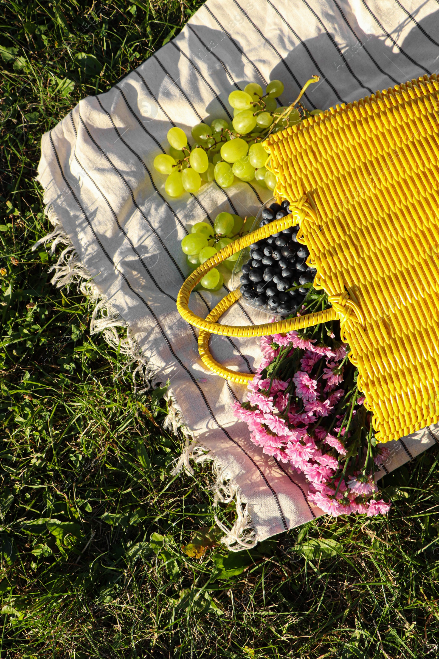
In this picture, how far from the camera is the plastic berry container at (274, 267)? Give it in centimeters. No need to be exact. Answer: 57 centimeters
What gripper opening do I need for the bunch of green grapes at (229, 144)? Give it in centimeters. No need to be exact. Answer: 9 centimeters
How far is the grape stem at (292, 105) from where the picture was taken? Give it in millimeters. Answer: 572 millimeters
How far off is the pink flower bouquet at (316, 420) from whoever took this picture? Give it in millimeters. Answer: 539 millimeters
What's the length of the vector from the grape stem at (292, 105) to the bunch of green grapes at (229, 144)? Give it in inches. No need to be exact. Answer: 3 inches
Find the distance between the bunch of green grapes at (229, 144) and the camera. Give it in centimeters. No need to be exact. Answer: 60 centimeters
